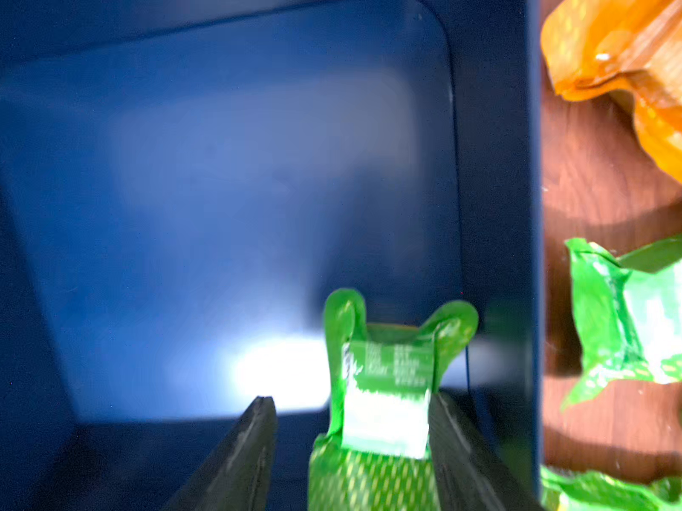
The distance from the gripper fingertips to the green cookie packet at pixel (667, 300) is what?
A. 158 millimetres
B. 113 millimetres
B.
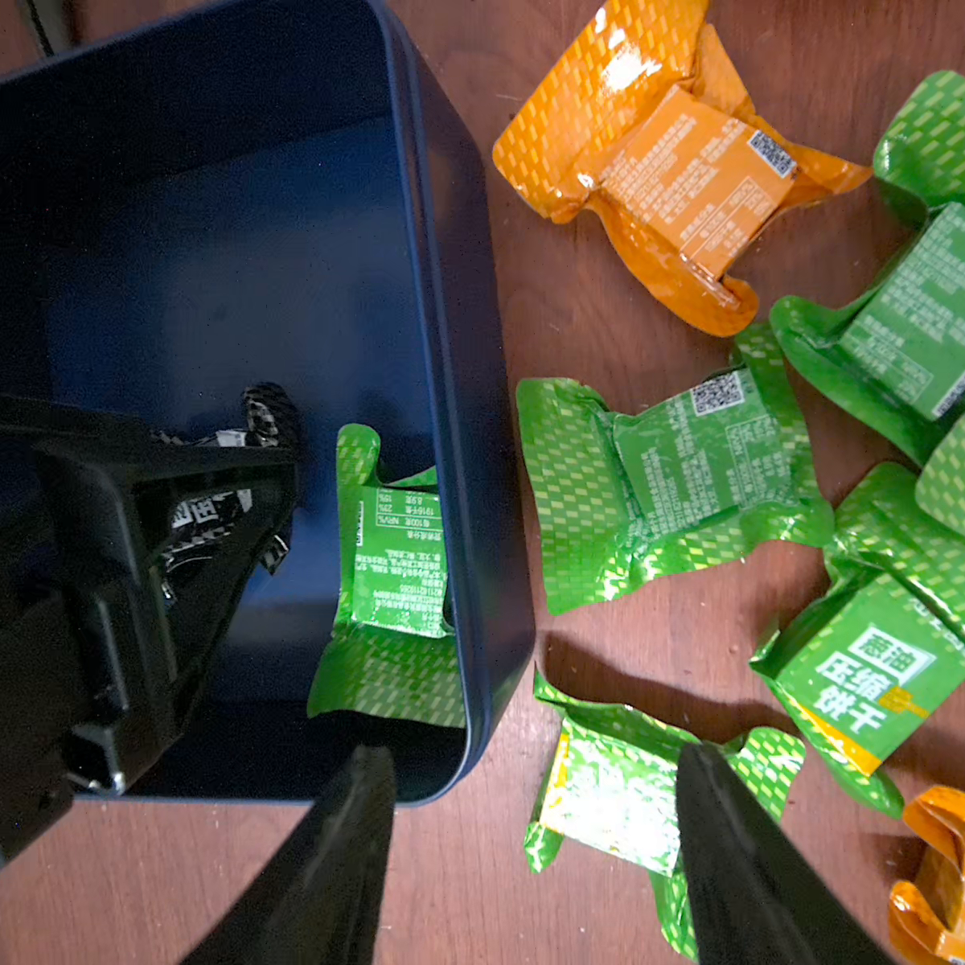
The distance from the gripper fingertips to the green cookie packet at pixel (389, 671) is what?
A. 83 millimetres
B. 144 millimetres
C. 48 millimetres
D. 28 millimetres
A.
